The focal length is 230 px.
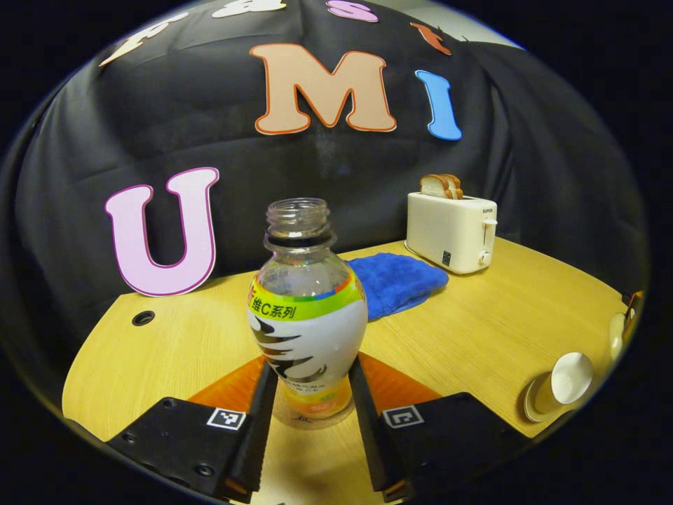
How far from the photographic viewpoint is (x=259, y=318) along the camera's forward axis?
7.7cm

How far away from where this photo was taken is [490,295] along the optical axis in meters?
0.314

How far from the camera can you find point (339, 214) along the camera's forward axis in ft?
1.703

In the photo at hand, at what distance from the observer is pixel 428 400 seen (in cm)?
7.2

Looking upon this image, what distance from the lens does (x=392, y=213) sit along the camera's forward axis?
1.895ft

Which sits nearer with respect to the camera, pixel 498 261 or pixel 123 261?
pixel 123 261

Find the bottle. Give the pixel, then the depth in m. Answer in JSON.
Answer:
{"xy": [307, 315], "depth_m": 0.075}

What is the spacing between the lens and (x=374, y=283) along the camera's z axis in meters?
0.343

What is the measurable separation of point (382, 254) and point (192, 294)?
374mm

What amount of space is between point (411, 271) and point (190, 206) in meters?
0.424

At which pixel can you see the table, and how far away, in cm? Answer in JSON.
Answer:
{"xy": [495, 315], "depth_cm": 26.1}

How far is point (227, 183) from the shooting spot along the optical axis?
0.386 metres

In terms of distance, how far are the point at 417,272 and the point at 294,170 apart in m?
0.326

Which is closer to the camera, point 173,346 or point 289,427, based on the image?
point 289,427

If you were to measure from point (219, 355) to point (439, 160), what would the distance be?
0.739 metres

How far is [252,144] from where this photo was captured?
1.224 ft

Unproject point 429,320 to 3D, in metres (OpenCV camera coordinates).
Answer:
(0.129, 0.103, 0.274)

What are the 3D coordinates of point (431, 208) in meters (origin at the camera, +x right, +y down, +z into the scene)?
(0.199, -0.103, 0.429)

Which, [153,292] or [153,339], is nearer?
[153,339]
